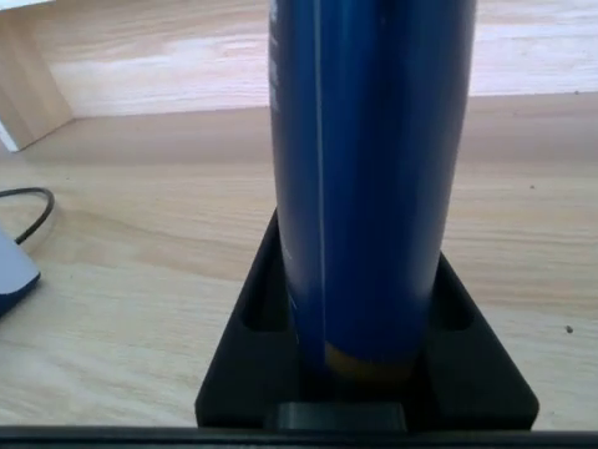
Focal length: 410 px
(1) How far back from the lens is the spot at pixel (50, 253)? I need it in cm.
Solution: That's 32 cm.
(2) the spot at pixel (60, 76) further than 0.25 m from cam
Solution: yes
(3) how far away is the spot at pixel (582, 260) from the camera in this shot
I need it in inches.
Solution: Roughly 8 in from the viewpoint.
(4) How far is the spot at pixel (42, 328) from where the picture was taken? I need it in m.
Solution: 0.25 m, roughly.
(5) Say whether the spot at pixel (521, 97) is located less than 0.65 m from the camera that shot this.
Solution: yes
